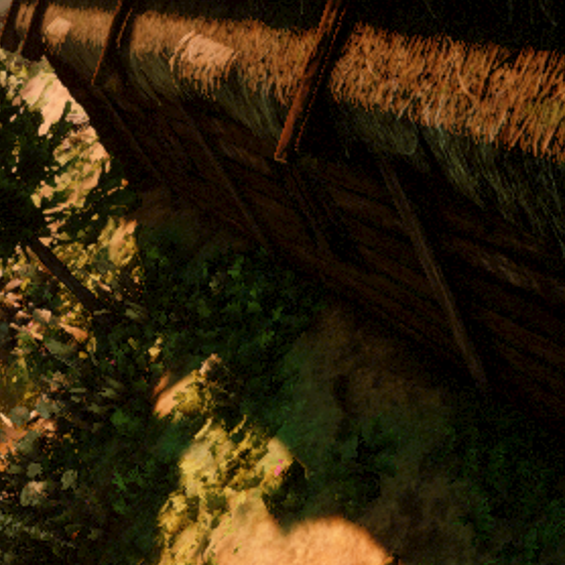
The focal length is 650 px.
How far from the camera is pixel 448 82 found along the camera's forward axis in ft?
9.45

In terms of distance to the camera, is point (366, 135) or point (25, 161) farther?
point (25, 161)

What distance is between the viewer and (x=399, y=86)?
3.14 metres

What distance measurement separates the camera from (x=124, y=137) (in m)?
12.7

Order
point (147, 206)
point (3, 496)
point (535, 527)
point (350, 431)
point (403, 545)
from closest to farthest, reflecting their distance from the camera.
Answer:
point (535, 527) → point (403, 545) → point (350, 431) → point (3, 496) → point (147, 206)

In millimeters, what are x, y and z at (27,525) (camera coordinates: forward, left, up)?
(8126, 2728, -2618)

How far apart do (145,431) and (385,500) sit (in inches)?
160

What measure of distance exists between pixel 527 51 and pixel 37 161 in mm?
7661

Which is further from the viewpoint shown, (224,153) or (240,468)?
(224,153)

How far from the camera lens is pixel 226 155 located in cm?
780

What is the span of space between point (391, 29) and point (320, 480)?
4.29 m

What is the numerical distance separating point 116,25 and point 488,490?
5.72 meters

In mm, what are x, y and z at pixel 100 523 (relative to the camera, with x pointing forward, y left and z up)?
(8074, 1944, -2628)

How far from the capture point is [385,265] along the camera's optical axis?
594cm

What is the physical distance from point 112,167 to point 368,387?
20.5 ft

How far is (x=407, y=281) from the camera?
576cm

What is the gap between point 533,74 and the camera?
8.15 feet

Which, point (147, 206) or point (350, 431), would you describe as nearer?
point (350, 431)

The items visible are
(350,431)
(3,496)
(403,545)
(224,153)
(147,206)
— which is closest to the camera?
(403,545)

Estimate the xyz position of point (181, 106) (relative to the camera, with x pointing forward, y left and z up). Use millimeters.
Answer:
(7575, 1119, 2057)

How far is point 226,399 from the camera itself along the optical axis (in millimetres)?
7751

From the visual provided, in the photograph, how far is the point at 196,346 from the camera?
9387 millimetres

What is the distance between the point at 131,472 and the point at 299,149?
18.2ft
